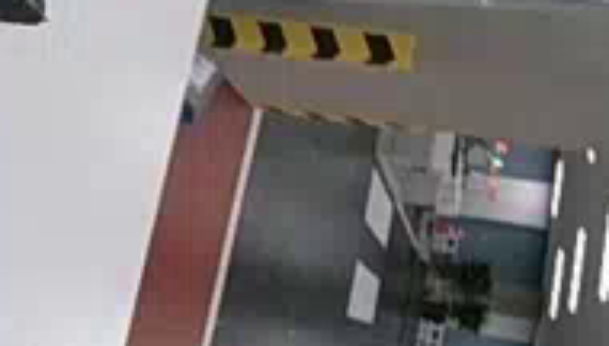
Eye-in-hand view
[request] how far away is the spot at pixel (511, 248) from the camera in this shot
Measure in meters. A rough figure will do.
[reply] Around 14.8 meters.
[request] Tell me how far it is between the spot at pixel (386, 315) and the spot at pixel (463, 299). Measure in meters. A rough figure will do.
[reply] Close to 5.5 meters.
[request] Give me the range from the camera to the spot at pixel (463, 299). Measure in meters. A rough figure will do.
[reply] Maybe 14.7 meters.
[request] What's the depth of the spot at pixel (386, 315) in this frame? Measure in meters. A rough figure will do.
[reply] Close to 9.7 meters.
